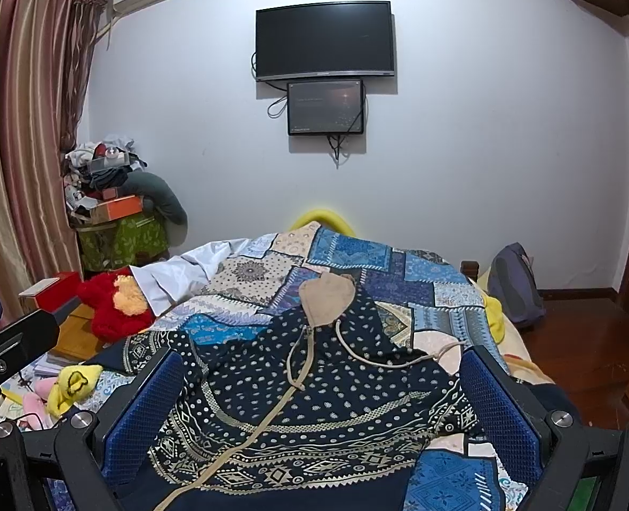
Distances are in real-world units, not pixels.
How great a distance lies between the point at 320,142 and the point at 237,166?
19.88 inches

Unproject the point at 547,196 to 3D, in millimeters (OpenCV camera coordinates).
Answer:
(1400, -352, 1584)

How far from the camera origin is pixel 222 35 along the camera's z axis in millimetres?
1591

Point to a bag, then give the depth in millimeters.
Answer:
(515, 287), 1533 millimeters

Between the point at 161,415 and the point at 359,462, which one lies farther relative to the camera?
the point at 359,462

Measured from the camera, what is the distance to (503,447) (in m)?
0.073

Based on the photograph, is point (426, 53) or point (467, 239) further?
point (467, 239)

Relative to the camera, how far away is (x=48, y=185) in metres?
1.459

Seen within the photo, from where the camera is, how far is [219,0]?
151.3 centimetres

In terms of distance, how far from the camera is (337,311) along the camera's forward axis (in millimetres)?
675

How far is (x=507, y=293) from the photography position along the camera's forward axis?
1559 millimetres

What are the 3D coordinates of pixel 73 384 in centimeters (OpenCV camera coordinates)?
(-42.6, 22.9, 42.8)

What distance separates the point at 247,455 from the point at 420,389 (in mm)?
288

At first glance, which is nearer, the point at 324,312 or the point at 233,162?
the point at 324,312

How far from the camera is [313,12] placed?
1428mm

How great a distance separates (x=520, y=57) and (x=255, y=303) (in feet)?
6.288

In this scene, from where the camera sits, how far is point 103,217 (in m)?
1.464

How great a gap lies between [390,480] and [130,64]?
250.5 centimetres
